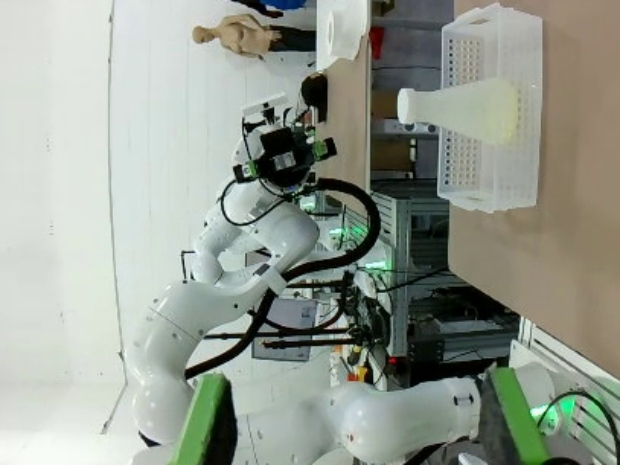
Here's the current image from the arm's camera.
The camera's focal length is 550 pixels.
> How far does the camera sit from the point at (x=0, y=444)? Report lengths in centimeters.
~376.5 cm
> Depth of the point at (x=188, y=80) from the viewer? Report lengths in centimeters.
~475.5 cm
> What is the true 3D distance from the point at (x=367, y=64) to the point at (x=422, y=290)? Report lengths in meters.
~0.817 m
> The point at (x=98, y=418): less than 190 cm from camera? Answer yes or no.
No
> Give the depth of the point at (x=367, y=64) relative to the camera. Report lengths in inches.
~68.0 in
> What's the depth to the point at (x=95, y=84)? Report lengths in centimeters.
~462.9 cm
